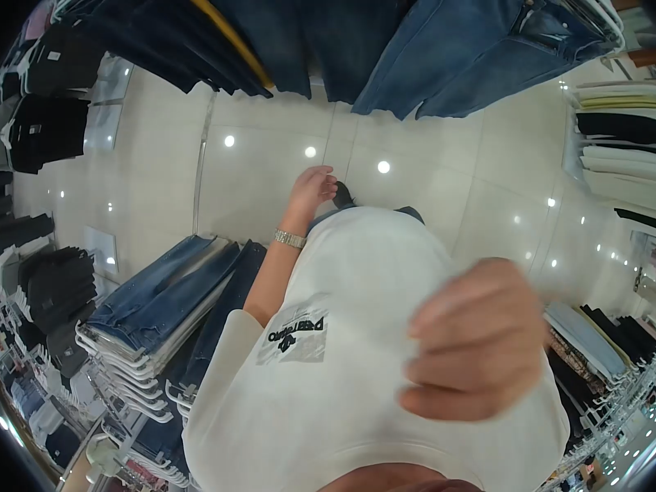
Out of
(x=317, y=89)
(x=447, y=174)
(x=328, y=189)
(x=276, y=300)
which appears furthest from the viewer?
(x=447, y=174)

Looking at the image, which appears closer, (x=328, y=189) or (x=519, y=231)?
(x=328, y=189)

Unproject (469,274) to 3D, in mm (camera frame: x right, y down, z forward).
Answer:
(75, 16, 117)

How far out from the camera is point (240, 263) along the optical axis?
1157 mm

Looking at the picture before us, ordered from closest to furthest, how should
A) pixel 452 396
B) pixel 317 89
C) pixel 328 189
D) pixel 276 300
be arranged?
1. pixel 452 396
2. pixel 276 300
3. pixel 328 189
4. pixel 317 89

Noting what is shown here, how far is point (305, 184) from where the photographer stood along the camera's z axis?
491mm

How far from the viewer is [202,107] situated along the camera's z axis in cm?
131.2

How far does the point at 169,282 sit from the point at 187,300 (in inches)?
6.40

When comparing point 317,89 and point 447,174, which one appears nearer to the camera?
point 317,89

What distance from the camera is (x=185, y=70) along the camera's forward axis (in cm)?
69.4

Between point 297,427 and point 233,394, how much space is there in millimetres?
80

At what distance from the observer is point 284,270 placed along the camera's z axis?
0.453 m

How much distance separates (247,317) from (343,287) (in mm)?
174

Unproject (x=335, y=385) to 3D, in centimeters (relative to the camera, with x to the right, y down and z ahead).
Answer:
(0.5, 12.0, 19.1)

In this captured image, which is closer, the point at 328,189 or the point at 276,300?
the point at 276,300

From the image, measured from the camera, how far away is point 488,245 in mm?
1389

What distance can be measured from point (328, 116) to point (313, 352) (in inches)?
58.35

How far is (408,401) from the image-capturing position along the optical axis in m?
0.103

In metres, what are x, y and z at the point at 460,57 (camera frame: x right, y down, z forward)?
(0.327, -0.475, 0.431)

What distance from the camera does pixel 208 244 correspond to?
52.64 inches

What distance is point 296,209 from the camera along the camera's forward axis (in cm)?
47.5

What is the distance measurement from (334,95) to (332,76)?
19.3 centimetres

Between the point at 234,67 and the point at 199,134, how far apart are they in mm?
799
